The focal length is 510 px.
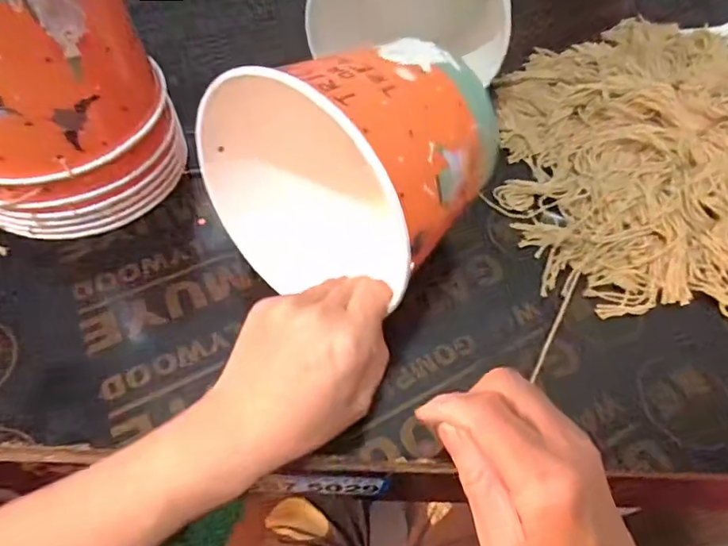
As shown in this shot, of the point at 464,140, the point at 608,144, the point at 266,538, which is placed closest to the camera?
the point at 464,140

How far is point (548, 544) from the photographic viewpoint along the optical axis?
219 millimetres

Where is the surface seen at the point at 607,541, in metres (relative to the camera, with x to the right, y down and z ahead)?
(0.106, 0.116, 0.220)

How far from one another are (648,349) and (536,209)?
0.444 ft

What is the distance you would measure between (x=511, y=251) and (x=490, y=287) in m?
0.04

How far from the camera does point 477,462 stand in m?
0.24

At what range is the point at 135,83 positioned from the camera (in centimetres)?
35.6

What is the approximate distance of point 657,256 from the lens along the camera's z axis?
0.38 metres

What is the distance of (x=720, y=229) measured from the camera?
392mm

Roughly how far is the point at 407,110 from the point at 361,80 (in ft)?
0.09

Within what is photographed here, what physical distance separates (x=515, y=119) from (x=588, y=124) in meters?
0.06

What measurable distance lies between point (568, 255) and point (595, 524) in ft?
0.72

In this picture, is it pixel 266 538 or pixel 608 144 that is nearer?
pixel 608 144

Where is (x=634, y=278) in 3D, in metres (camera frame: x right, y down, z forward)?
(0.204, 0.004, 0.382)

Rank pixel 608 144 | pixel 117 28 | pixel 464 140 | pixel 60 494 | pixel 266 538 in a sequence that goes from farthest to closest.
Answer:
pixel 266 538 → pixel 608 144 → pixel 117 28 → pixel 464 140 → pixel 60 494

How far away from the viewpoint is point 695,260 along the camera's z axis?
0.39 m

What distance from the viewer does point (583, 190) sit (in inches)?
15.95

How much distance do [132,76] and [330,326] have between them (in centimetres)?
23.6

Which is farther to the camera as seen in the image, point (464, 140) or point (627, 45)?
point (627, 45)

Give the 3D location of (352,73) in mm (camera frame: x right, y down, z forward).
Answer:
(-6, -107, 272)

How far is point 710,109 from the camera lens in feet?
1.32

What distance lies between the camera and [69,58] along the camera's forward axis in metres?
0.30

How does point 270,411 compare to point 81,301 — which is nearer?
point 270,411
